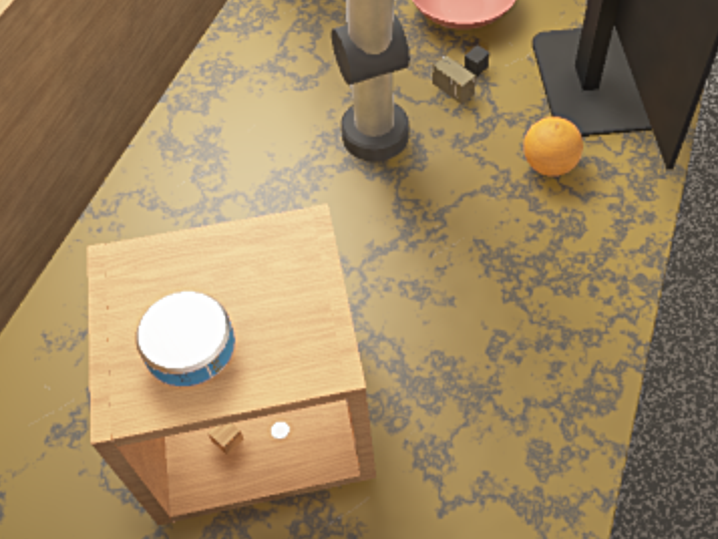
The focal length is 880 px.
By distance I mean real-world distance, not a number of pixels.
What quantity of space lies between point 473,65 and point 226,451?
2.248ft

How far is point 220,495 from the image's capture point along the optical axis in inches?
39.20

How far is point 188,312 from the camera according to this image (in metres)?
0.82

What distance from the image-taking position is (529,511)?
0.98 m

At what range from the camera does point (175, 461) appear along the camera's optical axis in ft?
3.35

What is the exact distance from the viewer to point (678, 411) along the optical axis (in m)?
1.99

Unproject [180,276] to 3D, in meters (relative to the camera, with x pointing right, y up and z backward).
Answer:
(-0.176, -0.007, -0.888)

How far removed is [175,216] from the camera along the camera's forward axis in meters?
1.23

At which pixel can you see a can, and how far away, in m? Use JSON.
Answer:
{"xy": [186, 338], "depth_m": 0.809}

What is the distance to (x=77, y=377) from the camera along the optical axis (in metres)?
1.11

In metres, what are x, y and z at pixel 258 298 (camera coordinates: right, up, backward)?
(-0.097, -0.028, -0.869)

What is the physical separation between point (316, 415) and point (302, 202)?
32.7 centimetres

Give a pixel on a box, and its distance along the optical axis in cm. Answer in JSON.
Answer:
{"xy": [453, 79], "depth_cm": 128.9}

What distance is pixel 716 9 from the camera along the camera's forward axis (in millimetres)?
867

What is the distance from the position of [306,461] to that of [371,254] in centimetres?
30.0

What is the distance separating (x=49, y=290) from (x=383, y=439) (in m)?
0.48
